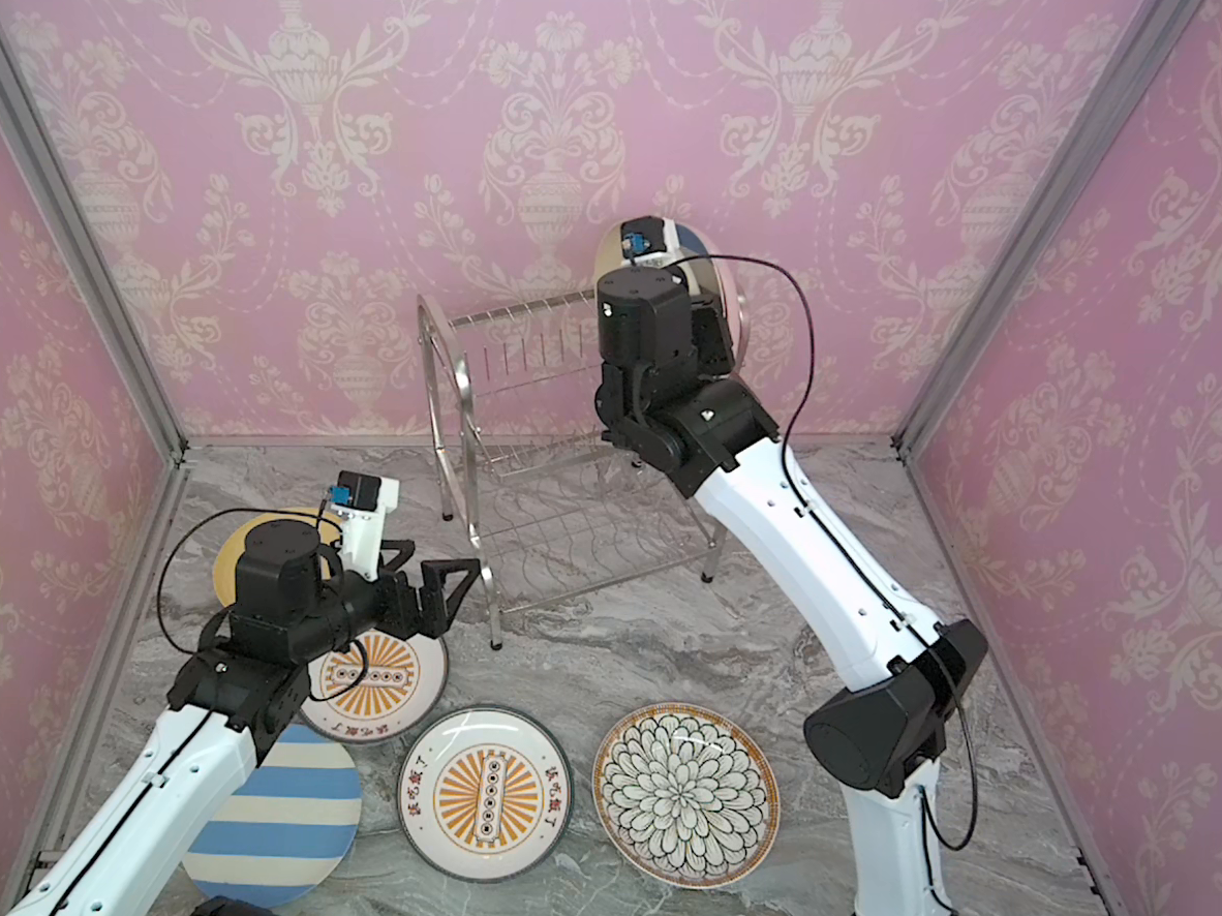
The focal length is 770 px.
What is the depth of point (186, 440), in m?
1.274
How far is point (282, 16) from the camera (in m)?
0.808
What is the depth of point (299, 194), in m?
0.952
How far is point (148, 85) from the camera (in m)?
0.859
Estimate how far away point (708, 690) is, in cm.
96.1
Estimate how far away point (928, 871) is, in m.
0.610
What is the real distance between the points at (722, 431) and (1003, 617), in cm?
75.5
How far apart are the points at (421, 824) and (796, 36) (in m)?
0.941
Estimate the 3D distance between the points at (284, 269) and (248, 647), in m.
0.625
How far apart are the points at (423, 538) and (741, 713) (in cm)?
49.2
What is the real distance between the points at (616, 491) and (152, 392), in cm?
72.8
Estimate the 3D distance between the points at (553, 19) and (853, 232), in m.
0.468
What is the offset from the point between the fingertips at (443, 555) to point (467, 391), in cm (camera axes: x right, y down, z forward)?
2.5, -16.3, -0.5
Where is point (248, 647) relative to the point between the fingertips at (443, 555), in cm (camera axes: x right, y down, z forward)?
-14.0, 6.3, -16.2
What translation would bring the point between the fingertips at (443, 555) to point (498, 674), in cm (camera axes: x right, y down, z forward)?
5.5, 16.3, 21.5
